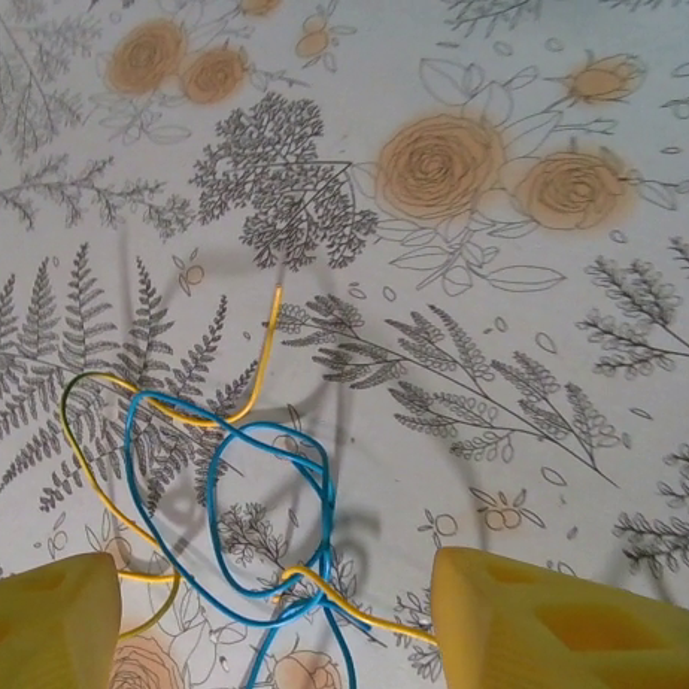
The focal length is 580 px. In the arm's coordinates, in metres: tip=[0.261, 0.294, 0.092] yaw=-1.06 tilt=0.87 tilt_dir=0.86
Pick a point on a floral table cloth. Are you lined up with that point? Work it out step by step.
Floral table cloth: at (483, 193)
Where the gripper would land if it went straight down: (375, 577)
Offset right in the image: about 0.043 m
Offset up in the image: about 0.112 m
Image right, in the arm's axes = (cos(yaw), sin(yaw)) = (cos(-1.06), sin(-1.06)) = (0.489, -0.872)
Image up, in the arm's axes = (-sin(yaw), cos(yaw)) = (0.872, 0.489)
Move = offset right * image right + offset up * image up = 0.043 * (0.489, -0.872) + 0.112 * (0.872, 0.489) = (0.119, 0.017) m
Target = tip + move = (0.261, 0.294) + (0.119, 0.017) = (0.380, 0.311) m
Length of the move = sqrt(0.119^2 + 0.017^2) = 0.120 m
Lined up (within 0.02 m)? 0.120 >= 0.02, so no
